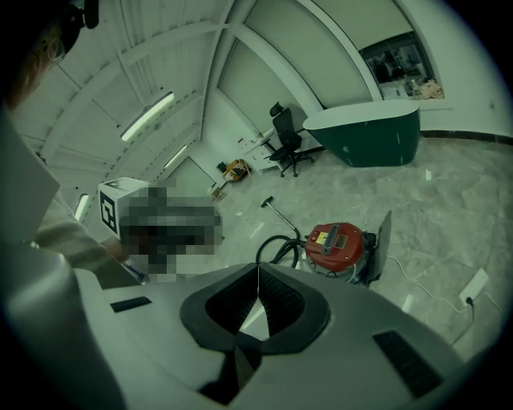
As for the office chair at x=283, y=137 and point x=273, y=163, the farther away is point x=273, y=163.
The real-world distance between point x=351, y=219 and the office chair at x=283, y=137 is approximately 1.79 m.
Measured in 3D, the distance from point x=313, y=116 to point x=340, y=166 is 0.76 m.
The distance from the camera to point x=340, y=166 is 1.35 m.
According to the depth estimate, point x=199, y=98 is 2.38 m from the camera.
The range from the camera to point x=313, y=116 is 1.35 m.
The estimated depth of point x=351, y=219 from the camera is 0.86 m.
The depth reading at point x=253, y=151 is 2.66 m.
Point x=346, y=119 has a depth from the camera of 1.06 m.
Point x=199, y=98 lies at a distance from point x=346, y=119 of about 3.36 m.
